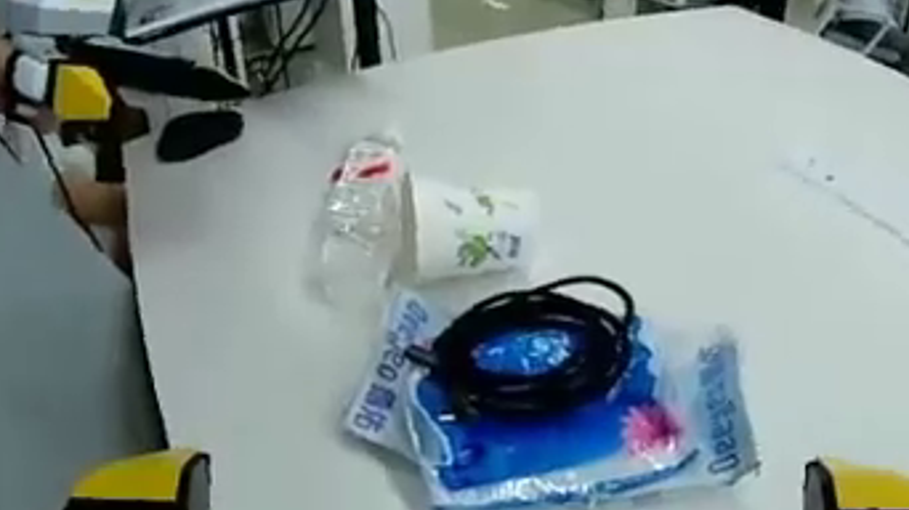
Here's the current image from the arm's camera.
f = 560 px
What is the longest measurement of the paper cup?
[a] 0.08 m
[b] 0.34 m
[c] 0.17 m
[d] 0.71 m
[a] 0.08 m

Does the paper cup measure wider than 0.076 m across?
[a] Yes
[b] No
[b] No

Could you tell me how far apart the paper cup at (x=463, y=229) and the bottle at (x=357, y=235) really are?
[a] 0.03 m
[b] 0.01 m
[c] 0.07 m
[c] 0.07 m

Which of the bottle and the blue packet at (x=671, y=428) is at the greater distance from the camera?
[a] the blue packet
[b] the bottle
[b] the bottle

